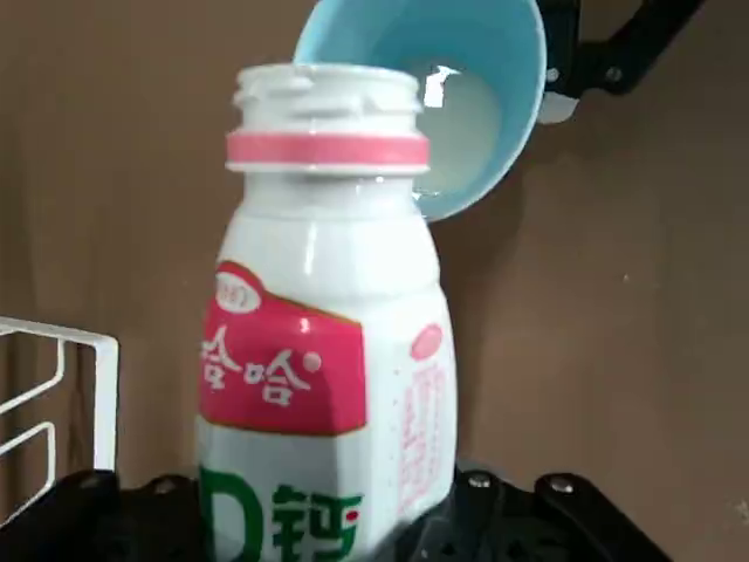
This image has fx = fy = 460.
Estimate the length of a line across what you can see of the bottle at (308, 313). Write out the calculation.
Actual size ~ 4.6 cm
Opposite edges: (208, 313), (447, 313)
Size in pixels = 447 - 208 = 239 px
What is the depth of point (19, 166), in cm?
25.2
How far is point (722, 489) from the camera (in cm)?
20.6
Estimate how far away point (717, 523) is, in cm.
20.9
